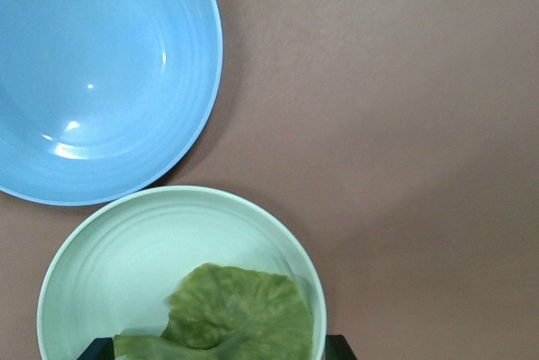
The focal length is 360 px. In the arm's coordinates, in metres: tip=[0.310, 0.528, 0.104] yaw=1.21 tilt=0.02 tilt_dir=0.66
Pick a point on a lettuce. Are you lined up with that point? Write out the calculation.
Lettuce: pixel (234, 333)
Spot straight below the gripper: (226, 275)
Gap right in the image ≈ 0.005 m
Gap up in the image ≈ -0.044 m
Image right, in the arm's axes = (cos(yaw), sin(yaw)) = (cos(1.21), sin(1.21)) = (0.353, 0.936)
Image up, in the arm's axes = (-sin(yaw), cos(yaw)) = (-0.936, 0.353)
Move = gap right × image right + gap up × image up = 0.005 × (0.353, 0.936) + (-0.044) × (-0.936, 0.353) = (0.043, -0.011) m
New position = tip + move = (0.310, 0.528) + (0.043, -0.011) = (0.353, 0.517) m
Distance to move = √(0.043² + (-0.011)²) = 0.044 m
Lined up (within 0.02 m)? 0.044 ≥ 0.02, so no
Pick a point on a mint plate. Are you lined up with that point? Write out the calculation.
Mint plate: pixel (122, 264)
Spot straight below the gripper: (226, 275)
Gap right in the image ≈ -0.076 m
Gap up in the image ≈ 0.009 m
Image right, in the arm's axes = (cos(yaw), sin(yaw)) = (cos(1.21), sin(1.21)) = (0.353, 0.936)
Image up, in the arm's axes = (-sin(yaw), cos(yaw)) = (-0.936, 0.353)
Move = gap right × image right + gap up × image up = -0.076 × (0.353, 0.936) + 0.009 × (-0.936, 0.353) = (-0.035, -0.068) m
New position = tip + move = (0.310, 0.528) + (-0.035, -0.068) = (0.275, 0.460) m
Distance to move = √((-0.035)² + (-0.068)²) = 0.076 m
Lined up (within 0.02 m)? 0.076 ≥ 0.02, so no
